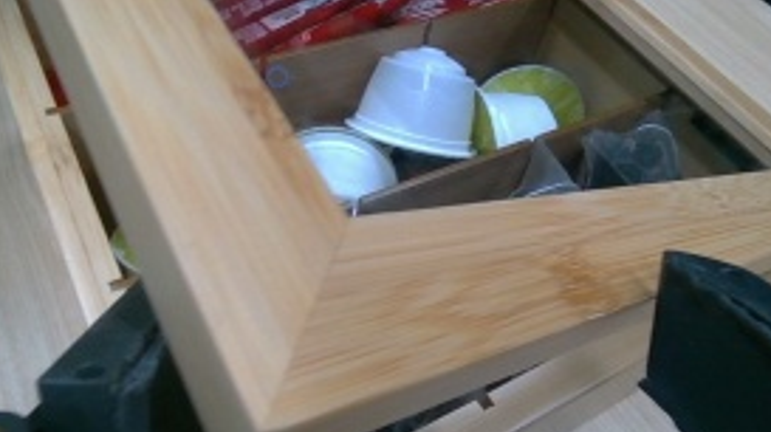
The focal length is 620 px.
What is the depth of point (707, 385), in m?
0.082
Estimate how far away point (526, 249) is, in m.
0.099
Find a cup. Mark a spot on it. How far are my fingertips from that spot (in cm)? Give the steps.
Where the fingertips would meet: at (431, 281), depth ≈ 11.2 cm
Cup: at (416, 114), depth ≈ 22.1 cm
Ahead = object depth - fingertip depth = 22.1 - 11.2 = 10.9 cm
Right of the fingertips ≈ 0.3 cm
Down from the fingertips ≈ -5.4 cm
Distance = √(ahead² + right² + down²) = √(10.9² + 0.3² + (-5.4)²) = 12.2 cm
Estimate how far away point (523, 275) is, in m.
0.096
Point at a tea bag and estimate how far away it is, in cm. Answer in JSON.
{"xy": [636, 156], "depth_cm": 21.3}
